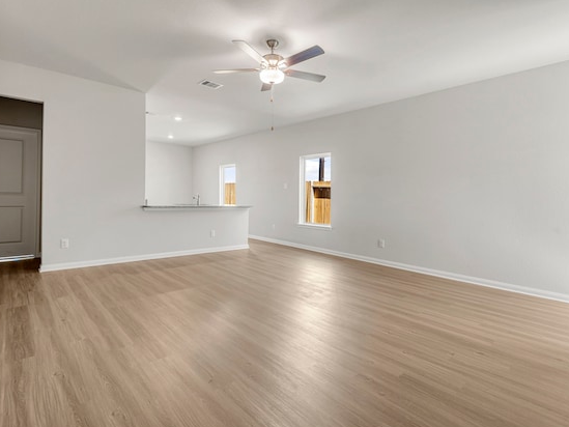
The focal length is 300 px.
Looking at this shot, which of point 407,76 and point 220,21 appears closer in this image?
point 220,21

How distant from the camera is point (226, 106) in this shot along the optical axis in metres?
5.28

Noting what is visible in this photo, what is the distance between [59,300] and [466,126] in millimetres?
5225

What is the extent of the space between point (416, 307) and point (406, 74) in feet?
9.20

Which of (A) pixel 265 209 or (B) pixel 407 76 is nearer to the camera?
(B) pixel 407 76

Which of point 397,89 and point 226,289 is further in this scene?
point 397,89

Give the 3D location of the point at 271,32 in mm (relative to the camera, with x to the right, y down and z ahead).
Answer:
(-129, -1714, 2850)

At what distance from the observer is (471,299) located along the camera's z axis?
3.34 m

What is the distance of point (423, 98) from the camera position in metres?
4.49

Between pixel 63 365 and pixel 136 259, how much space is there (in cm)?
315

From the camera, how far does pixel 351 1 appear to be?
7.90ft

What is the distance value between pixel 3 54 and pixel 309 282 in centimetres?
450

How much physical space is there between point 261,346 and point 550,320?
270 cm

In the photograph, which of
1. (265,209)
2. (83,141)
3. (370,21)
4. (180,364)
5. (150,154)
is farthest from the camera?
(150,154)

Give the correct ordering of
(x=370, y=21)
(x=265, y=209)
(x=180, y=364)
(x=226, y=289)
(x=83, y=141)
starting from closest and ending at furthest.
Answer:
(x=180, y=364) < (x=370, y=21) < (x=226, y=289) < (x=83, y=141) < (x=265, y=209)

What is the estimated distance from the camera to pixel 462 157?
4.12m

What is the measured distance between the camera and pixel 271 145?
7.05 metres

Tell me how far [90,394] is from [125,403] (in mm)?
225

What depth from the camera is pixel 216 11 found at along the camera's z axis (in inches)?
100

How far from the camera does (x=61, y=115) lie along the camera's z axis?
404cm

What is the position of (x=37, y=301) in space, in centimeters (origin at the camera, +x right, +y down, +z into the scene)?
(-240, 85, 290)

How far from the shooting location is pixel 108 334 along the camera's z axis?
7.35ft

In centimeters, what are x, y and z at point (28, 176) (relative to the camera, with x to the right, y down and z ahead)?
(-413, -59, 481)
